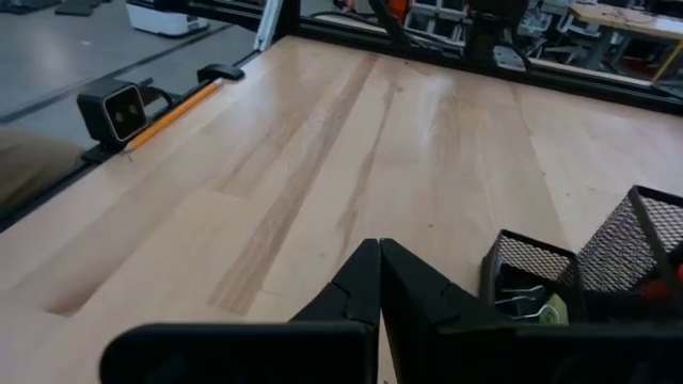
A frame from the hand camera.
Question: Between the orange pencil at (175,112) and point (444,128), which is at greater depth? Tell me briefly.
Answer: Depth comparison of the orange pencil at (175,112) and point (444,128): the farther is point (444,128).

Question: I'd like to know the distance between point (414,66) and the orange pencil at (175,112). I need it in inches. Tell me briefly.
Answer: Measured point to point, point (414,66) and the orange pencil at (175,112) are 16.1 in apart.

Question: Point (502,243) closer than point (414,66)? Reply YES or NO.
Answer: YES

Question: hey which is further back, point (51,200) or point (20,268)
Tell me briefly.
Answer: From the camera's viewpoint, the farther of point (51,200) and point (20,268) is point (51,200).

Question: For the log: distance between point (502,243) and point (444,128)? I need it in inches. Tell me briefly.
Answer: The estimated distance from point (444,128) to point (502,243) is 9.0 in.

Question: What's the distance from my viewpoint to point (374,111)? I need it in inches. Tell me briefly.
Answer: The range from the camera to point (374,111) is 17.9 in.

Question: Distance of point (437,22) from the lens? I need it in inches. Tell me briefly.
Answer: The camera is separated from point (437,22) by 76.8 in.

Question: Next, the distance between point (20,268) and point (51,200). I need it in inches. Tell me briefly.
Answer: distance from point (20,268) to point (51,200) is roughly 2.6 in

